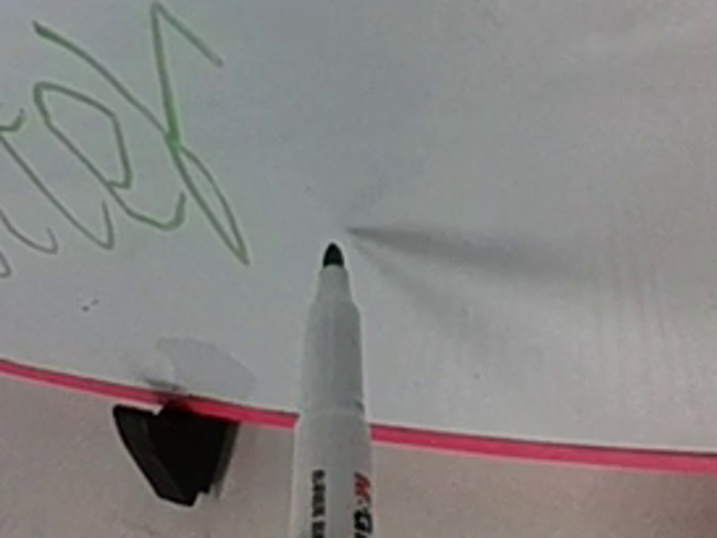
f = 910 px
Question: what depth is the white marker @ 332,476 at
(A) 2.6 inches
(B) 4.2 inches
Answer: B

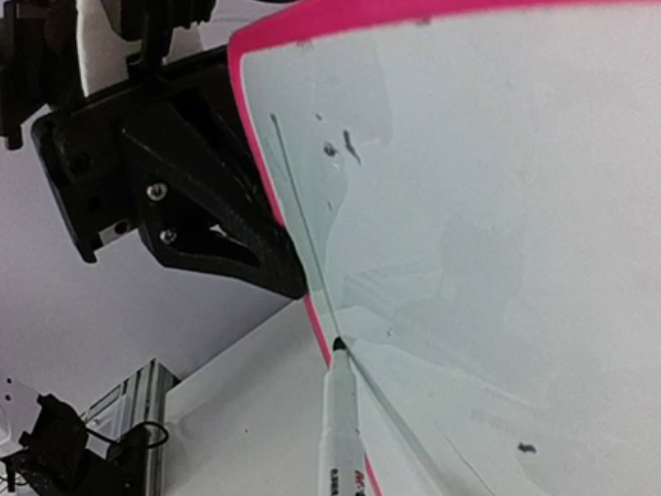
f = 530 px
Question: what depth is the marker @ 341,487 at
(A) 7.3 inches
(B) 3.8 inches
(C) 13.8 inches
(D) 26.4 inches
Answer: B

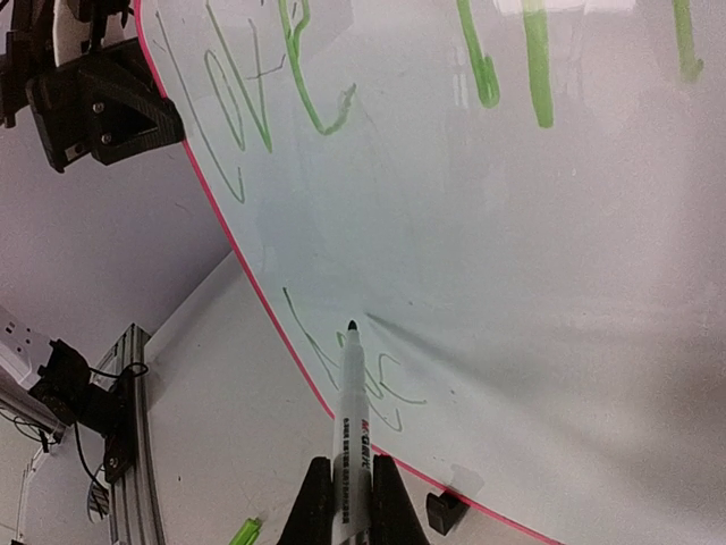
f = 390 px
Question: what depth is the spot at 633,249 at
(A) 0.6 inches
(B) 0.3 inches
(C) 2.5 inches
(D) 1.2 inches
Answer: C

